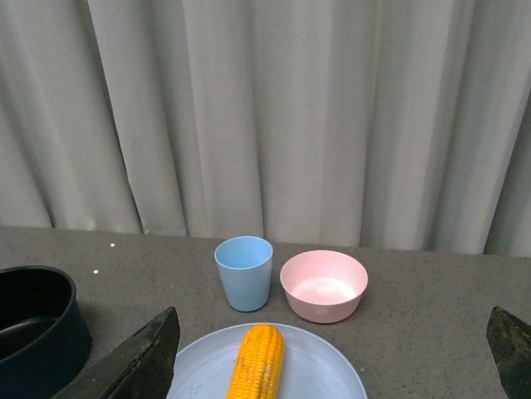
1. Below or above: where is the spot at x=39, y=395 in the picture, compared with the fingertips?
below
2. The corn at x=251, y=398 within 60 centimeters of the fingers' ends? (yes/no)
yes
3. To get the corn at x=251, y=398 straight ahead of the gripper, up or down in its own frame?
down
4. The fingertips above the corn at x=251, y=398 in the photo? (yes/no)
yes
